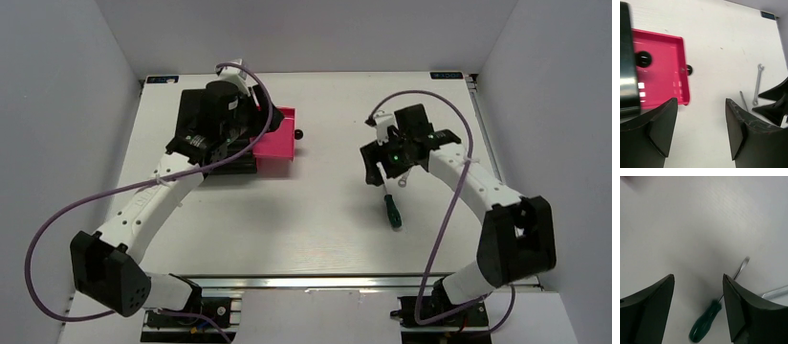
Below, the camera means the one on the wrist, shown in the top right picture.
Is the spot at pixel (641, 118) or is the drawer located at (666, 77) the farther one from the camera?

The drawer located at (666, 77)

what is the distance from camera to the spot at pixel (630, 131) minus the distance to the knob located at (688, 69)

-11.5 inches

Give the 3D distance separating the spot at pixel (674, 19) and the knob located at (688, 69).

8.3 inches

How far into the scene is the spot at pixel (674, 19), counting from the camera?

17.8 inches

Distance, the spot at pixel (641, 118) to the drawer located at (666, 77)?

10.2 inches

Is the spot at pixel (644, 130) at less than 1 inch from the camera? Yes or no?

No

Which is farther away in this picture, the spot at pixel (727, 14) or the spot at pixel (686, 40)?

The spot at pixel (727, 14)

